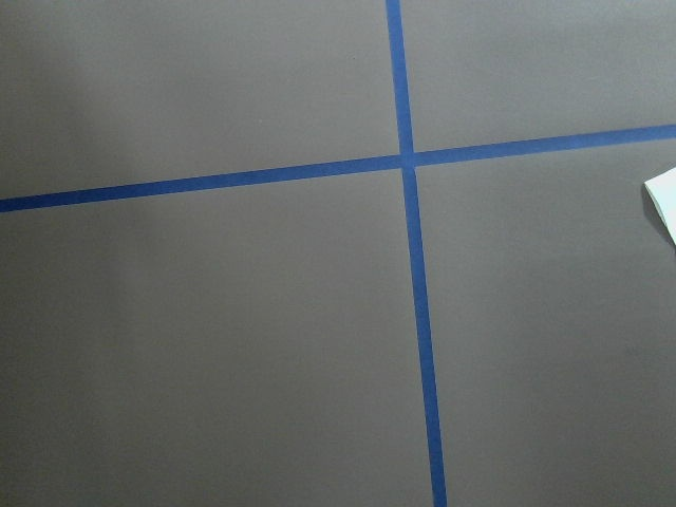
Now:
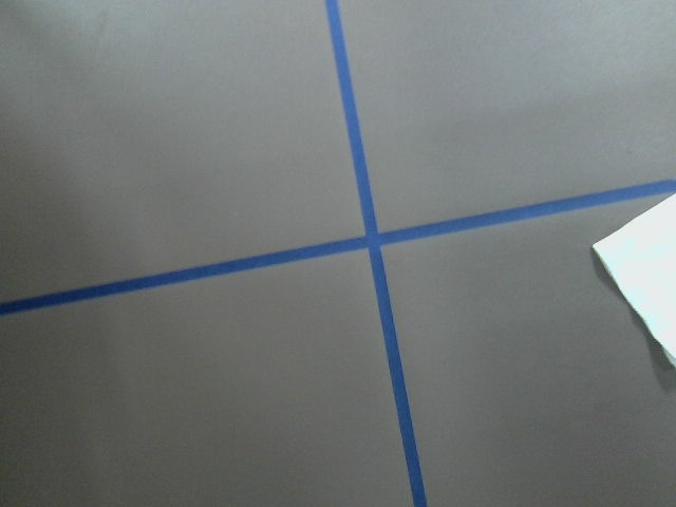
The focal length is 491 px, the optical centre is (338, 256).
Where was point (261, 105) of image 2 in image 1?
out of view
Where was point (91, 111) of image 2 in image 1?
out of view
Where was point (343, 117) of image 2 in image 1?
[386, 20]
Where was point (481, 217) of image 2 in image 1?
[527, 142]
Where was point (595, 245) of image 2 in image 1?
[647, 182]
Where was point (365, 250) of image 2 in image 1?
[399, 170]
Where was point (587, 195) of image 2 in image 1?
[645, 128]
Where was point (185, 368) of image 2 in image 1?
[197, 282]
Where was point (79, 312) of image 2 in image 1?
[86, 215]
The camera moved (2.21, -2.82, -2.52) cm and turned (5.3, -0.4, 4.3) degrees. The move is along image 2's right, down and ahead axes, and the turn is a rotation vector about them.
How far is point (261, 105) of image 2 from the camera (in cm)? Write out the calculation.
Match in image 1: out of view, so can't triangulate
Estimated depth ~ 40.3 cm
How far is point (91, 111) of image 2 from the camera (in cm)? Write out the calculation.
Match in image 1: out of view, so can't triangulate
Estimated depth ~ 41.4 cm
